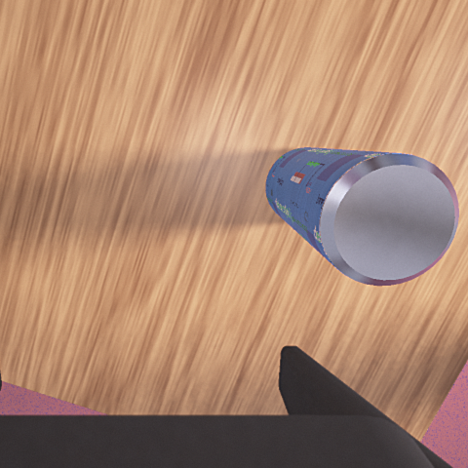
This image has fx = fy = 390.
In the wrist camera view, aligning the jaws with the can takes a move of 8.1 centimeters right and 2.5 centimeters up.
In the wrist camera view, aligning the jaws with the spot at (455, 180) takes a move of 20.2 centimeters right and 1.9 centimeters up.
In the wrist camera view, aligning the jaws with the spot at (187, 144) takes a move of 1.5 centimeters right and 4.3 centimeters up.
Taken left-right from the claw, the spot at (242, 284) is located 5.7 centimeters right.
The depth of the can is 14.9 centimeters.
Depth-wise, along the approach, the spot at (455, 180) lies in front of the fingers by 19.4 centimeters.
